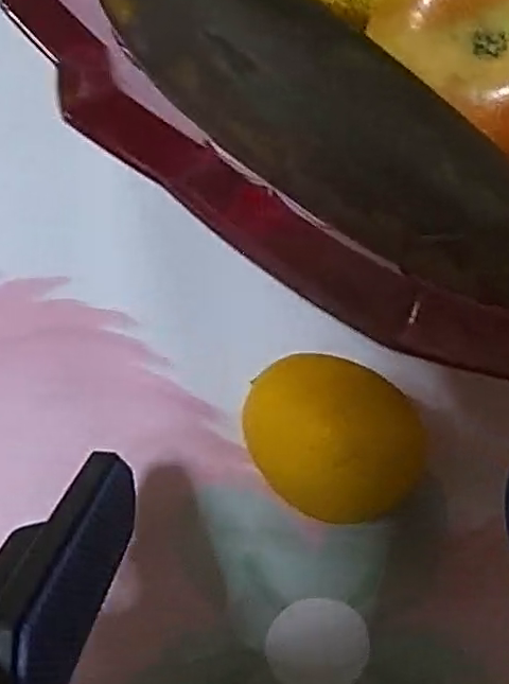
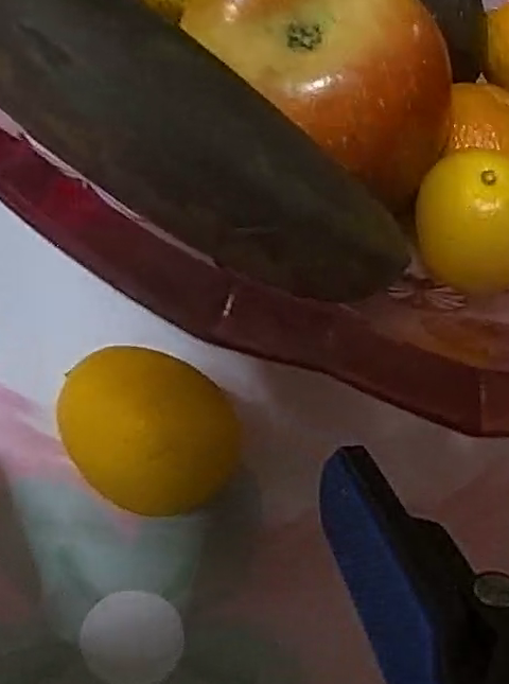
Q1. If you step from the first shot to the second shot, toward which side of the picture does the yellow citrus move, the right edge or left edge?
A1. Left edge

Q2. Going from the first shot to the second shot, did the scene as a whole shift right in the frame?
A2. No

